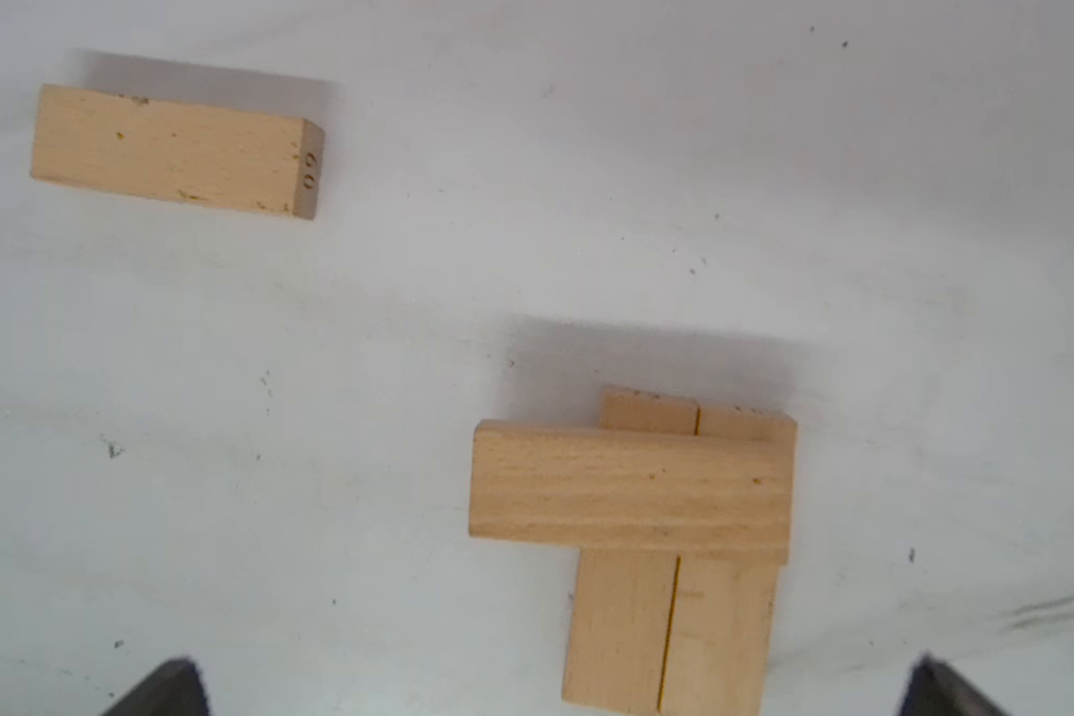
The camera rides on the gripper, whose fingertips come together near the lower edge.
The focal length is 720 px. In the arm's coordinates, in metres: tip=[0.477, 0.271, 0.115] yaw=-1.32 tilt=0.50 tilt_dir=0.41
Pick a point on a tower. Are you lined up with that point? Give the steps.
Tower: at (629, 490)
Going straight down, the gripper lands at: (566, 532)
Offset right in the picture ~ 0.015 m
Offset up in the picture ~ 0.010 m
Picture right, in the arm's axes = (cos(yaw), sin(yaw)) = (cos(-1.32), sin(-1.32)) = (0.248, -0.969)
Picture up, in the arm's axes = (-sin(yaw), cos(yaw)) = (0.969, 0.248)
Move = offset right * picture right + offset up * picture up = 0.015 * (0.248, -0.969) + 0.010 * (0.969, 0.248) = (0.013, -0.012) m
Goal = tip + move = (0.477, 0.271) + (0.013, -0.012) = (0.490, 0.259) m
Length of the move = sqrt(0.013**2 + (-0.012)**2) = 0.018 m
Lined up (within 0.02 m)? 0.018 < 0.02, so yes
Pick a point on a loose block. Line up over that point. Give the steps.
Loose block: at (177, 148)
Going straight down, the gripper lands at: (566, 532)
Offset right in the picture ~ -0.104 m
Offset up in the picture ~ 0.090 m
Picture right, in the arm's axes = (cos(yaw), sin(yaw)) = (cos(-1.32), sin(-1.32)) = (0.248, -0.969)
Picture up, in the arm's axes = (-sin(yaw), cos(yaw)) = (0.969, 0.248)
Move = offset right * picture right + offset up * picture up = -0.104 * (0.248, -0.969) + 0.090 * (0.969, 0.248) = (0.061, 0.123) m
Goal = tip + move = (0.477, 0.271) + (0.061, 0.123) = (0.538, 0.394) m
Length of the move = sqrt(0.061**2 + 0.123**2) = 0.137 m
Already lined up (within 0.02 m)? 0.137 >= 0.02, so no
